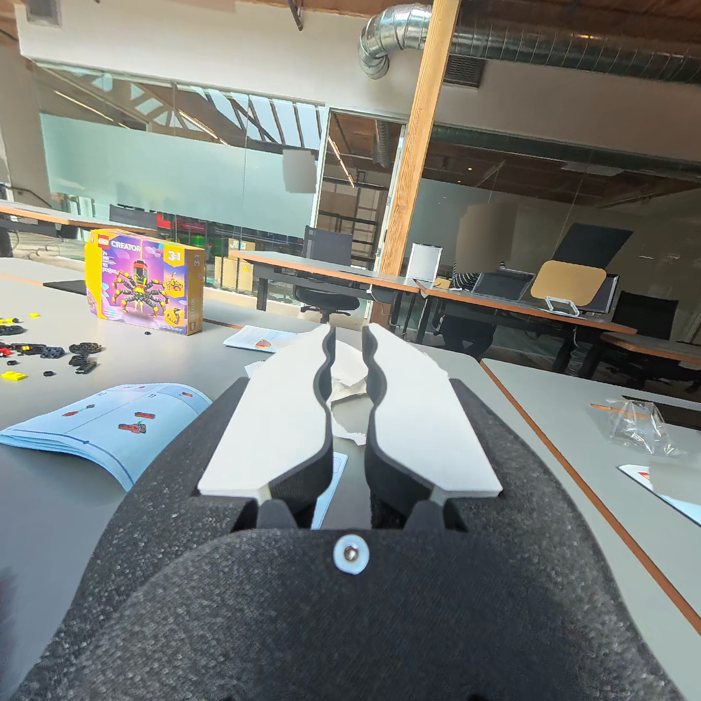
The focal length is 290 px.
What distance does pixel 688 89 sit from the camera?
2.943m

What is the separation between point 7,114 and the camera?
4.000m

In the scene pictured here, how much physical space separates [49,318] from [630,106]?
193.06 inches

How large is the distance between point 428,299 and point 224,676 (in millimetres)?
2091

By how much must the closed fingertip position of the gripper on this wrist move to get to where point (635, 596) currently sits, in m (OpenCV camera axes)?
(0.193, 0.176, 0.055)

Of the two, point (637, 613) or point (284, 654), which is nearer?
point (284, 654)

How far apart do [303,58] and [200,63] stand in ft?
4.004

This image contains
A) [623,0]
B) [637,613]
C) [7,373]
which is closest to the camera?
[637,613]

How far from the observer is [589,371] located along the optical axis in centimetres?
205.3

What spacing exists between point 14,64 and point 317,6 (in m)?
4.140

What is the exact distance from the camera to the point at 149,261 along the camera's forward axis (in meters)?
0.458

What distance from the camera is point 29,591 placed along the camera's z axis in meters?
0.144

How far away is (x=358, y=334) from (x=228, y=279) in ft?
14.085

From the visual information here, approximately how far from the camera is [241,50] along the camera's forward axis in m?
3.305

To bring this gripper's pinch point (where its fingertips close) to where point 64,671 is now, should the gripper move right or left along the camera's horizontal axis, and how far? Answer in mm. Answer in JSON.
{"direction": "left", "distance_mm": 39}

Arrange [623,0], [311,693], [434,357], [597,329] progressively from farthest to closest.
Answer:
[623,0], [597,329], [434,357], [311,693]

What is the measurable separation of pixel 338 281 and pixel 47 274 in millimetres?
1450

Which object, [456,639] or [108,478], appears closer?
[456,639]

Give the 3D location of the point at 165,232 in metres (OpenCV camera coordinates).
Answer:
(-2.635, -1.692, 4.200)

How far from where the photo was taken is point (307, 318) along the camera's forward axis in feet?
11.993

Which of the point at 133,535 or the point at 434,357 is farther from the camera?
the point at 434,357

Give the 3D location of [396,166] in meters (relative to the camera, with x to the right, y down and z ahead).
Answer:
(0.553, -2.224, 3.551)

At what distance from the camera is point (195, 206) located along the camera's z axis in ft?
13.094

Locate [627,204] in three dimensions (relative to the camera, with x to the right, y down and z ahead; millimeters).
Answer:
(3179, -1672, 3372)

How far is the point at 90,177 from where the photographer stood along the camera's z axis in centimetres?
403.8

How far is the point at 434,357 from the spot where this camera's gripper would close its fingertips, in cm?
52.0

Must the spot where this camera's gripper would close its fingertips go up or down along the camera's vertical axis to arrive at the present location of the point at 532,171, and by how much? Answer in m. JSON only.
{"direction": "up", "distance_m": 2.044}
